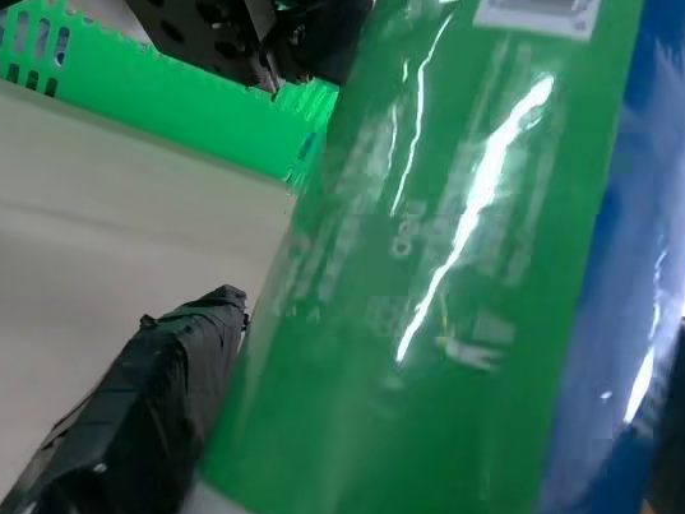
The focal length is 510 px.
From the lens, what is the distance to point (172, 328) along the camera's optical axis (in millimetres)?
73

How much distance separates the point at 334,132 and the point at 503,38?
0.023 metres

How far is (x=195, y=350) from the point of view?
0.073 metres

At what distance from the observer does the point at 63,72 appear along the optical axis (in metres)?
0.389

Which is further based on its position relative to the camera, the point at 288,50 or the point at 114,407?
the point at 288,50

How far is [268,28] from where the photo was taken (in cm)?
11.4

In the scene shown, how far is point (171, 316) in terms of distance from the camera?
82 mm

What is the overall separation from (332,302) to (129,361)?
0.028 metres

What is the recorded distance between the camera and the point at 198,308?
8.8 centimetres

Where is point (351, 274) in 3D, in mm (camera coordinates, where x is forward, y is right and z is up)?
(59, 1, -2)

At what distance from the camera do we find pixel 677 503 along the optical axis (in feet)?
0.227

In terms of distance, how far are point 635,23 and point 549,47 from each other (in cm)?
1.1

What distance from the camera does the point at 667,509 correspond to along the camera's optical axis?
2.80 inches

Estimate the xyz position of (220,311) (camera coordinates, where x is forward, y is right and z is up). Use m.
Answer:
(0.086, -0.021, -0.009)

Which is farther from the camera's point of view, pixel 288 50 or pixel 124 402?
pixel 288 50

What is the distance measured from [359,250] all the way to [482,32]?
1.17 inches

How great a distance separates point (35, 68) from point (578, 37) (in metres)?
0.429

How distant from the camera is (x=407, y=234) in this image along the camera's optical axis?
0.057 meters

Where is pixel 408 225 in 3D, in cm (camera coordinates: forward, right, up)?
(5.7, 0.8, 0.4)

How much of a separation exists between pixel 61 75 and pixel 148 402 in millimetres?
410
